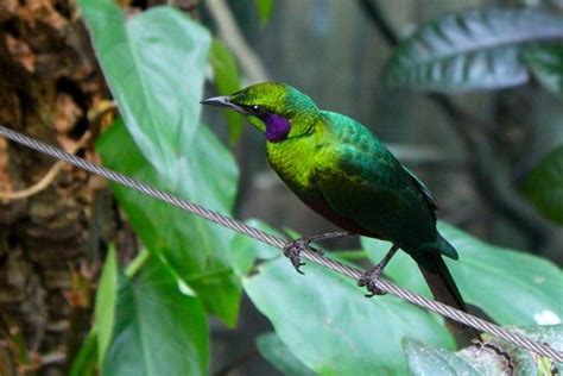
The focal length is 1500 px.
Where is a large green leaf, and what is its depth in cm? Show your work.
Location: (177, 224)
Edges: (120, 121), (234, 321)
Span in pixels = √((234 - 120)² + (321 - 121)²) = 230 px
Real span ≈ 15.5 cm
Depth = focal length × real span / span in pixels = 1500 × 15.5 / 230 = 101.1 cm
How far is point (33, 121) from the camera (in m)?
1.031
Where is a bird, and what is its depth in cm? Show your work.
Location: (348, 182)
Edges: (246, 87), (476, 334)
Span in pixels = √((476 - 246)² + (334 - 87)²) = 338 px
Real span ≈ 16.6 cm
Depth = focal length × real span / span in pixels = 1500 × 16.6 / 338 = 73.7 cm
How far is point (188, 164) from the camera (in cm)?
103.5
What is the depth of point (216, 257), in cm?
101.8
